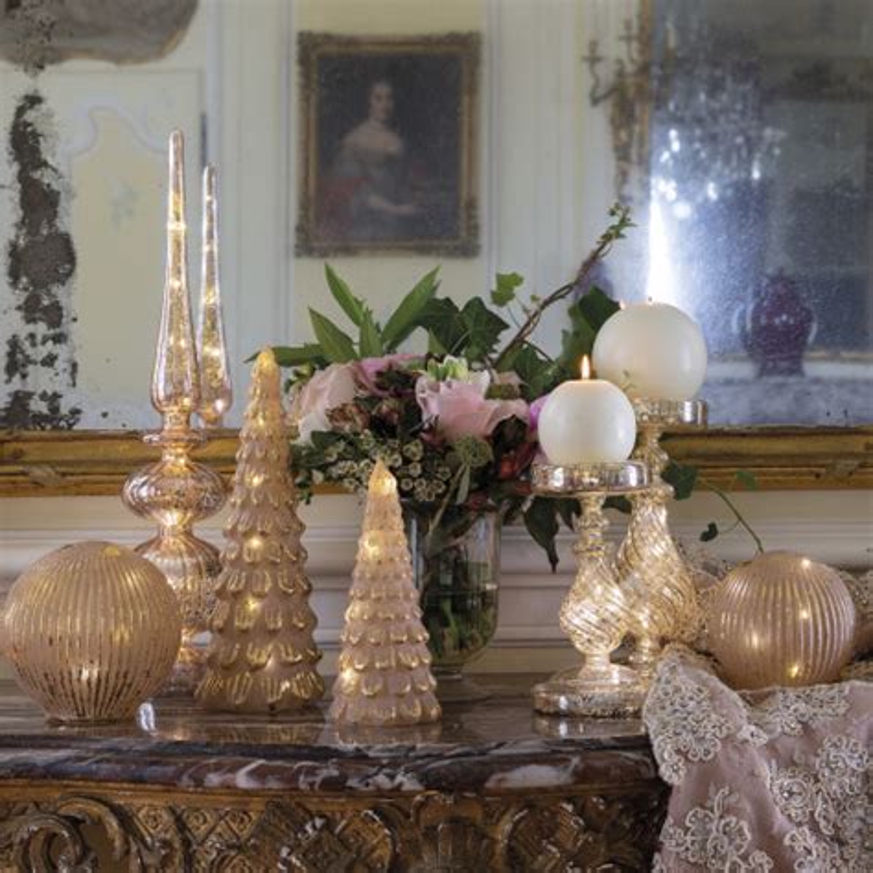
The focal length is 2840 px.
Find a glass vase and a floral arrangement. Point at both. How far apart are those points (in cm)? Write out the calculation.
Glass vase: pixel (455, 590), depth ≈ 258.6 cm
Floral arrangement: pixel (448, 424), depth ≈ 251.5 cm
Offset across the image ≈ 15.1 cm
Depth offset = 258.6 − 251.5 = 7.1 cm
Distance = √(offset across the image² + depth offset²) = √(15.1² + 7.1²) = 16.7 cm
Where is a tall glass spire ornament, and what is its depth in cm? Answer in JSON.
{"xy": [177, 441], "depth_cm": 265.8}
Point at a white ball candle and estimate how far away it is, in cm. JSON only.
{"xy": [652, 352], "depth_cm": 253.1}
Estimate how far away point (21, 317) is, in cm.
288.0
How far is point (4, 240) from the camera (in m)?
2.889
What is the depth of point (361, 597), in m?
2.424
